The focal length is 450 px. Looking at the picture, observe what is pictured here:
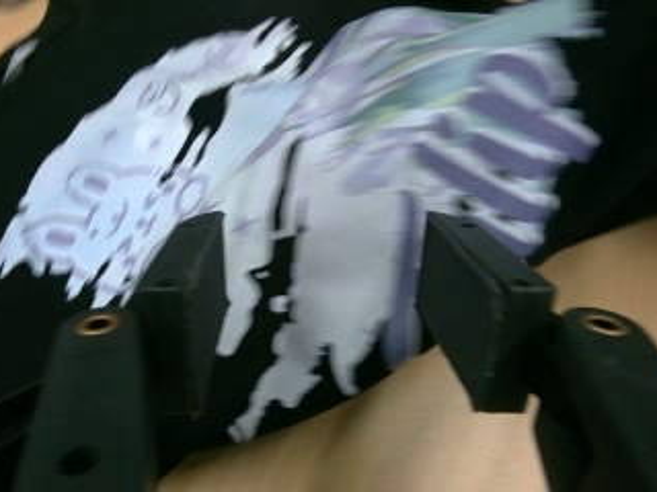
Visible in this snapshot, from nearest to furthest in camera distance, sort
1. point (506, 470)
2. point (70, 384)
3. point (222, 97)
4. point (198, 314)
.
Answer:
1. point (70, 384)
2. point (198, 314)
3. point (506, 470)
4. point (222, 97)

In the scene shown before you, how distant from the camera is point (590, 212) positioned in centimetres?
17.8

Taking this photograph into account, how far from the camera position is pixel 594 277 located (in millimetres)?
177

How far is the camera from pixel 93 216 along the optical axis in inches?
7.42

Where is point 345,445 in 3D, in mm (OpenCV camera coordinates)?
(5, 63, 140)

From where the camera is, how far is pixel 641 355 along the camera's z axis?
0.06 meters

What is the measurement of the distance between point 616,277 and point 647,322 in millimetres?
19

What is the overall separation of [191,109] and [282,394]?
0.16 metres

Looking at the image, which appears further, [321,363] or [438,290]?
[321,363]

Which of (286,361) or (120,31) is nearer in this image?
(286,361)

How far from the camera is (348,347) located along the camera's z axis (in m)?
0.14

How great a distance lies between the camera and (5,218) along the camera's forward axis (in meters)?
0.19

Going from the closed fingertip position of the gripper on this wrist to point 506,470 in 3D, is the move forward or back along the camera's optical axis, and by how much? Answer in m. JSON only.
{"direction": "forward", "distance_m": 0.026}

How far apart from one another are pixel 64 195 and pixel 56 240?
2.5 centimetres

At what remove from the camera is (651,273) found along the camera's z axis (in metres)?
0.18

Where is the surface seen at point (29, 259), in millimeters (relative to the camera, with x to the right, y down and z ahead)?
(-125, 6, 176)

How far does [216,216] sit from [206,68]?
0.17 meters

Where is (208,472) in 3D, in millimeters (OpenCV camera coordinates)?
(-35, 66, 127)

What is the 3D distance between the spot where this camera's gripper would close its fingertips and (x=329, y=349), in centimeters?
4.6

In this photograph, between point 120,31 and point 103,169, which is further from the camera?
point 120,31

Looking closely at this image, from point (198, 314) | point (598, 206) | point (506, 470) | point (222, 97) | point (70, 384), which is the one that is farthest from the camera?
point (222, 97)

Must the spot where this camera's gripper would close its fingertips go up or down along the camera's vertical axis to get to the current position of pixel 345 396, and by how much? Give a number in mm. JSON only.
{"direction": "down", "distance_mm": 47}

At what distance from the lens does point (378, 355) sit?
0.14 meters

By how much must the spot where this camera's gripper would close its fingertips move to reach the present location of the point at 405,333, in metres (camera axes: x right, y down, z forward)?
(0.024, 0.025, 0.030)

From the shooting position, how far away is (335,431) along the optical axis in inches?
5.61

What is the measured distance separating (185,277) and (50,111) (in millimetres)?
212

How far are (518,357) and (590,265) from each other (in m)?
0.13
